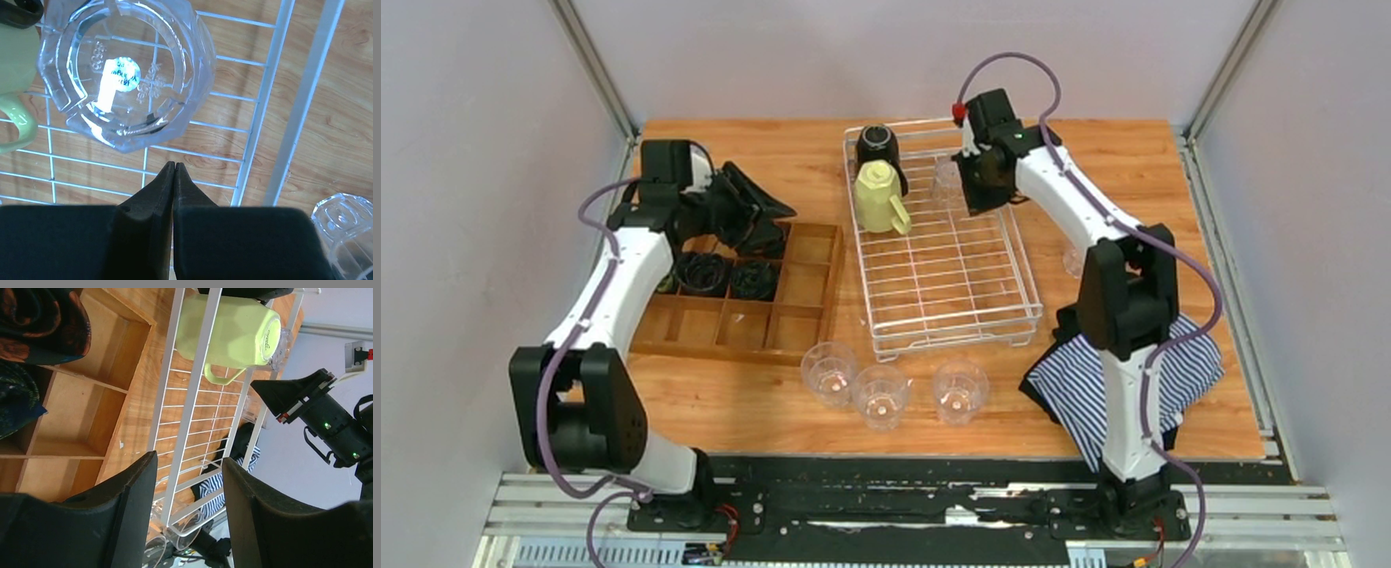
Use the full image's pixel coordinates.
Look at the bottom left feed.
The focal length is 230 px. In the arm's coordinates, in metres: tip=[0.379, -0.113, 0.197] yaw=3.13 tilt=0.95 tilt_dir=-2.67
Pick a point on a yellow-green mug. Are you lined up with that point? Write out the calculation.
Yellow-green mug: pixel (234, 331)
Going straight down, the gripper lands at: (63, 396)
Error right in the picture ≈ 0.135 m
Error up in the picture ≈ 0.068 m
Picture right, in the arm's axes = (cos(yaw), sin(yaw)) = (cos(3.13), sin(3.13)) = (-1.000, 0.012)
Picture up, in the arm's axes = (-sin(yaw), cos(yaw)) = (-0.012, -1.000)
Move = error right × picture right + error up × picture up = 0.135 × (-1.000, 0.012) + 0.068 × (-0.012, -1.000) = (-0.136, -0.066) m
Target = tip + move = (0.379, -0.113) + (-0.136, -0.066) = (0.243, -0.179) m
Distance to move = √((-0.136)² + (-0.066)²) = 0.151 m
Lined up (within 0.02 m)? 0.151 ≥ 0.02, so no
